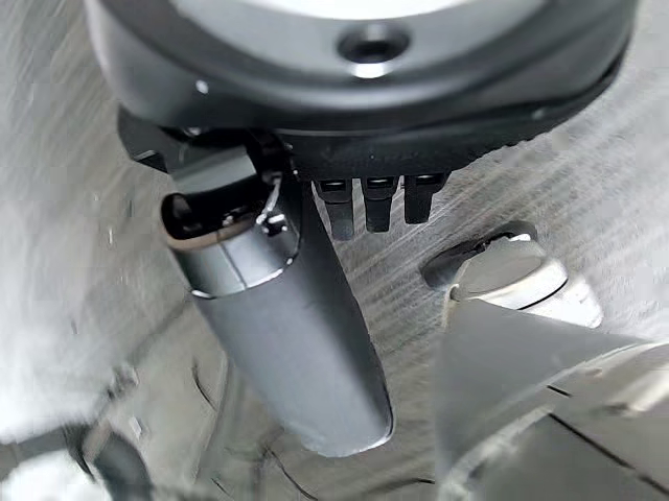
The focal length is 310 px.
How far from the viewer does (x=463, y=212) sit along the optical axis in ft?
1.794

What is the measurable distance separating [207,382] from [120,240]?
42.2 cm

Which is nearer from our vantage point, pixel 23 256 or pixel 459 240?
pixel 459 240

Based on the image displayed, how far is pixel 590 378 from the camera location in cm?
13.9

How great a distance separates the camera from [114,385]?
87.4 cm

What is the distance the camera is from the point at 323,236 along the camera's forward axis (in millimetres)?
77

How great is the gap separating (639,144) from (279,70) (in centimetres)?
63.6

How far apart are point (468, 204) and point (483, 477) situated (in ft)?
1.575

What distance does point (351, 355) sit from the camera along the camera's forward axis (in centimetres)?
8.2

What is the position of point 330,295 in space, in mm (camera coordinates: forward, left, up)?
(76, 1, -8)

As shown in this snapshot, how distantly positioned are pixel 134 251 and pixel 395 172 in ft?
2.915

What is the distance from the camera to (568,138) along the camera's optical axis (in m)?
0.489

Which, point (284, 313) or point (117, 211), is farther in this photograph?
point (117, 211)

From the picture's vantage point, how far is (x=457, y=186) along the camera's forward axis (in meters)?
0.545

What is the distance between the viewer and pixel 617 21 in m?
0.046

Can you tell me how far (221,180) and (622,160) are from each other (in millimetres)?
629

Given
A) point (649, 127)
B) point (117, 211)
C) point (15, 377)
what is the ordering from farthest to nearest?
point (15, 377), point (117, 211), point (649, 127)

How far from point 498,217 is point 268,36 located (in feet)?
1.865

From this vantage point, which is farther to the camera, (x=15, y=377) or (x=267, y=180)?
(x=15, y=377)

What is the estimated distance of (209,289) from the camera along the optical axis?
64 millimetres

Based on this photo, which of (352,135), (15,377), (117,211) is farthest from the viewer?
(15,377)

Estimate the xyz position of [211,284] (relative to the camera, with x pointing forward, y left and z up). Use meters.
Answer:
(0.064, 0.025, -0.005)

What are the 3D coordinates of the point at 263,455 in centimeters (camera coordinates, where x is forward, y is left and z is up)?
(75.5, 16.5, -46.3)
